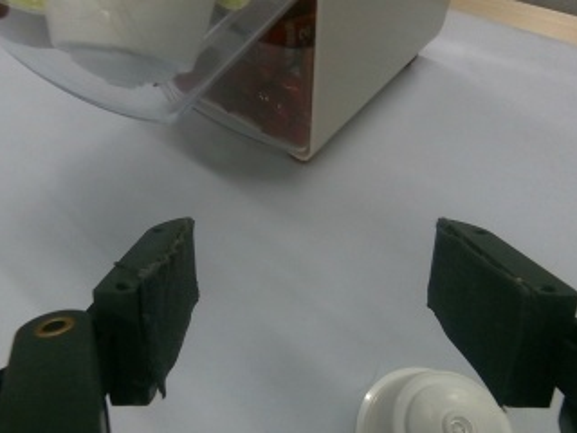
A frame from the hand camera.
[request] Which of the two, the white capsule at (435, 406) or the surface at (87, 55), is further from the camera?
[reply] The white capsule at (435, 406)
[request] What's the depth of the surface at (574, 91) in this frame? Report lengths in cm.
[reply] About 26.8 cm
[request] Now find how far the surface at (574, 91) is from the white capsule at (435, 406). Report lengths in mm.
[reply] About 251 mm
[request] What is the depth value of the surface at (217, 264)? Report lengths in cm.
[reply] About 19.3 cm
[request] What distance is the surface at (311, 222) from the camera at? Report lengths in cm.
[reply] About 20.7 cm
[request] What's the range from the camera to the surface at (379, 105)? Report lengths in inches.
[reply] About 10.3 in
